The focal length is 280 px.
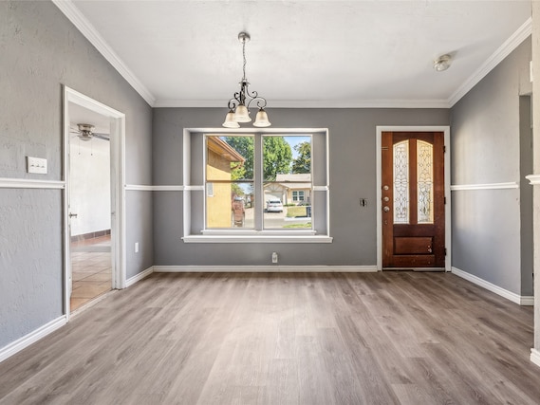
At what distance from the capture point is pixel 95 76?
285 cm

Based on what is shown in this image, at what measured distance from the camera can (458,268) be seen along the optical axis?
12.9ft

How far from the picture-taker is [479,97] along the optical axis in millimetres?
3451

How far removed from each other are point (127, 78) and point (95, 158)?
5036 millimetres

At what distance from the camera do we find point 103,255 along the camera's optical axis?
17.4 feet

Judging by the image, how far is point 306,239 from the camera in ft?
13.4

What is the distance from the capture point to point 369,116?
412 centimetres

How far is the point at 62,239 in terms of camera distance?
2416 millimetres

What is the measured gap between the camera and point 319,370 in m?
1.77

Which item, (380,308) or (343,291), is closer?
(380,308)

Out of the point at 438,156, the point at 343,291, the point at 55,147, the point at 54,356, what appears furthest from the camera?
the point at 438,156

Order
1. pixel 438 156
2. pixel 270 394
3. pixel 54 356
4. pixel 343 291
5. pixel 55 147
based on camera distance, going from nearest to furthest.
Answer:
pixel 270 394 < pixel 54 356 < pixel 55 147 < pixel 343 291 < pixel 438 156

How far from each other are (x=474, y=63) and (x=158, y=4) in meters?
3.34

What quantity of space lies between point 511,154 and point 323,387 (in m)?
3.02

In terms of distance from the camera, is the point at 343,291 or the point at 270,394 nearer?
the point at 270,394

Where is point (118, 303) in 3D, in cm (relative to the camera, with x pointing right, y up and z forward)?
(-156, -104, 290)

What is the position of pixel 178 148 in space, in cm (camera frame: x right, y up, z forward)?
(-132, 79, 411)

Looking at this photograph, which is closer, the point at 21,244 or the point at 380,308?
the point at 21,244

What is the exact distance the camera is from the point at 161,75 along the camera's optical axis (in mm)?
3443

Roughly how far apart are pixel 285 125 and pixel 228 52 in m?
1.40

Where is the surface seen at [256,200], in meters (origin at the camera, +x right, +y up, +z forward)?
(-0.21, 0.03, 4.37)

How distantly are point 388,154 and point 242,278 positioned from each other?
8.90 ft

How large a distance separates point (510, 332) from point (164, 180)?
411cm
